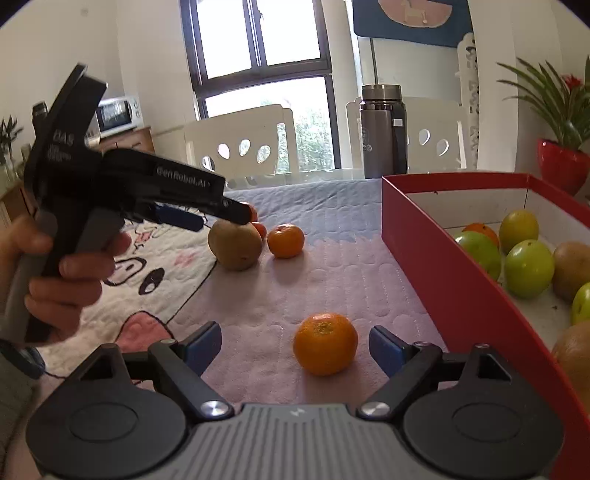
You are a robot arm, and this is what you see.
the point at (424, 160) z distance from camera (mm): 674
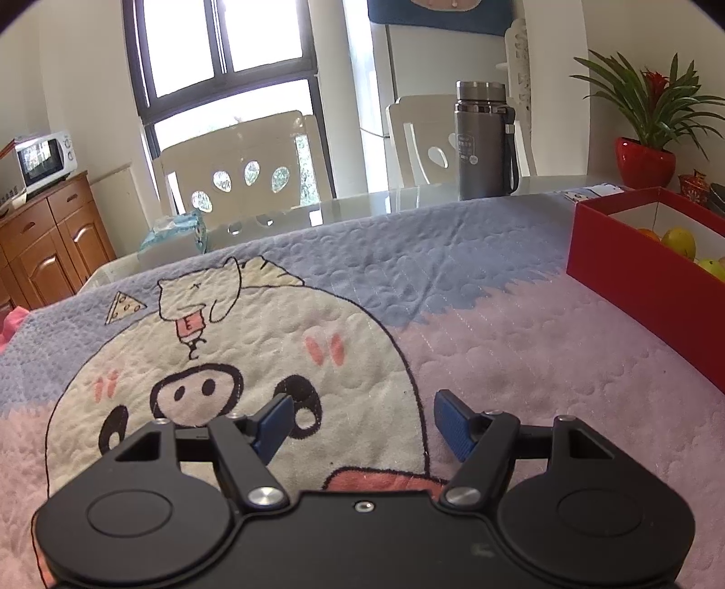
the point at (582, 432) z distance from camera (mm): 77
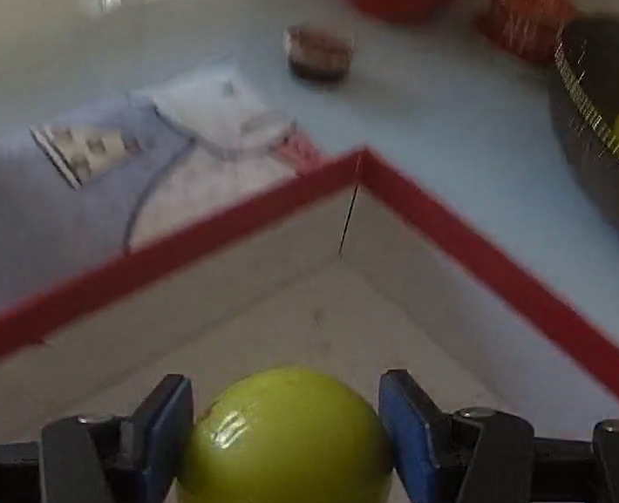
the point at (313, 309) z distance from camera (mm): 293
